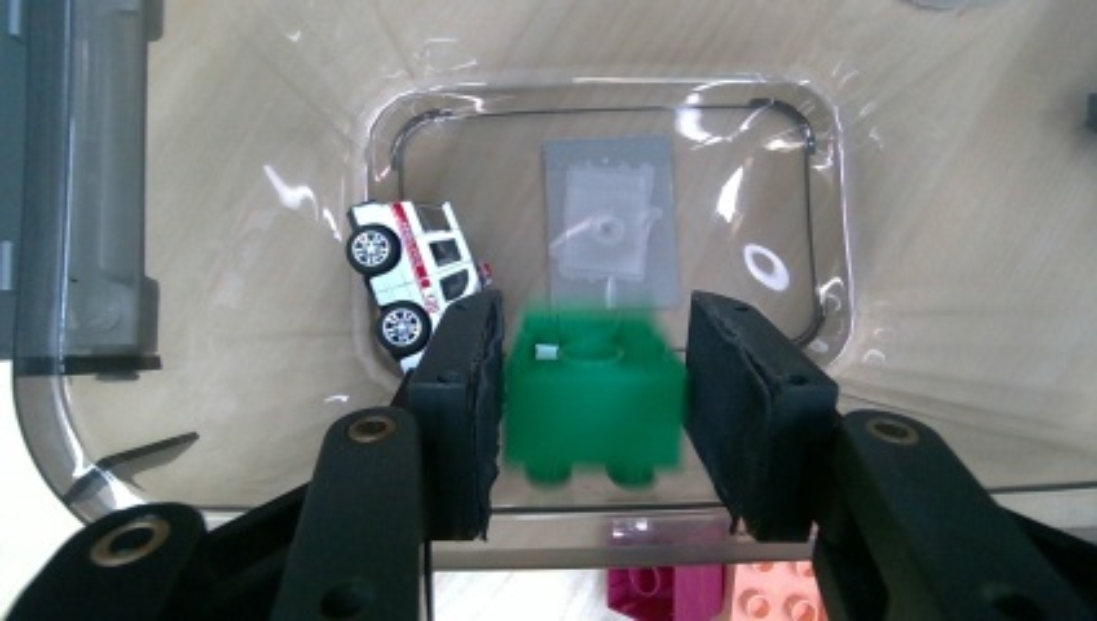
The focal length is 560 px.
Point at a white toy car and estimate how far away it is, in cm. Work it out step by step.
Position in the image: (410, 252)
Edge pixels: (373, 290), (468, 255)
Span in the image = √((468 - 373)² + (290 - 255)²) = 101 px
Actual span ≈ 3.4 cm
Depth = focal length · actual span / span in the image = 560 · 3.4 / 101 = 18.9 cm
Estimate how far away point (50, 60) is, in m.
0.111
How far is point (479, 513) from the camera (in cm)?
7.9
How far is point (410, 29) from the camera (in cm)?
23.5
